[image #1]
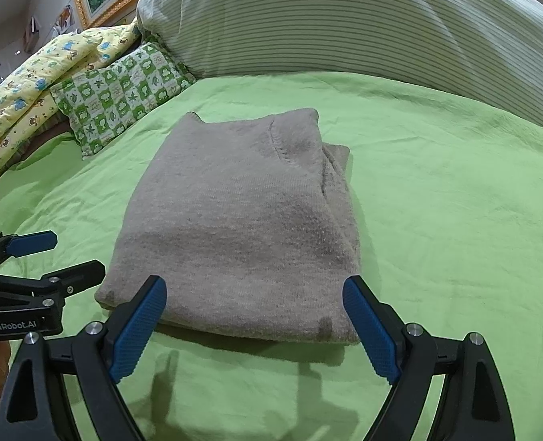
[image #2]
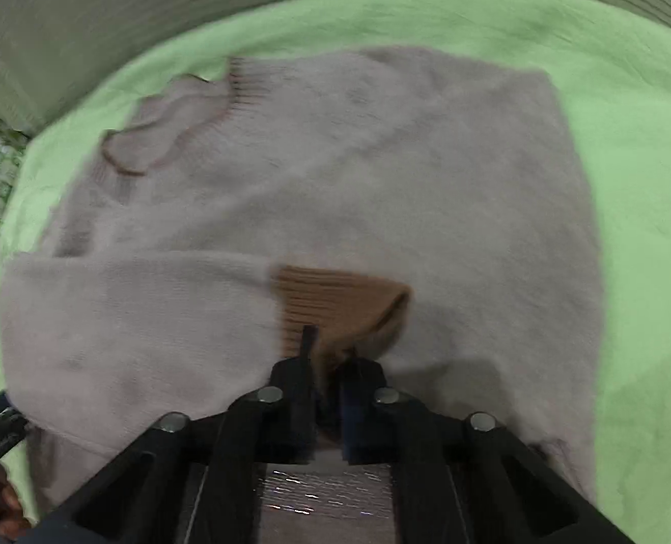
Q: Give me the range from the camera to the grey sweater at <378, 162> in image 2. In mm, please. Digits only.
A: 123
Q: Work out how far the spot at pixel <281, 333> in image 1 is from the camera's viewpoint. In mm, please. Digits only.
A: 147
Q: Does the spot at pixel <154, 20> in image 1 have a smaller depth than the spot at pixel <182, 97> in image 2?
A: nope
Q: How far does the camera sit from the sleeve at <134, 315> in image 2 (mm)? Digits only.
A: 145
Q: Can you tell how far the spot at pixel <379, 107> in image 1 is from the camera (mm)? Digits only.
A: 343
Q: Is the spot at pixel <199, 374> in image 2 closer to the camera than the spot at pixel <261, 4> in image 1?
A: yep
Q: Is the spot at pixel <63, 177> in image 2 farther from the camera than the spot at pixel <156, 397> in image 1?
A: yep
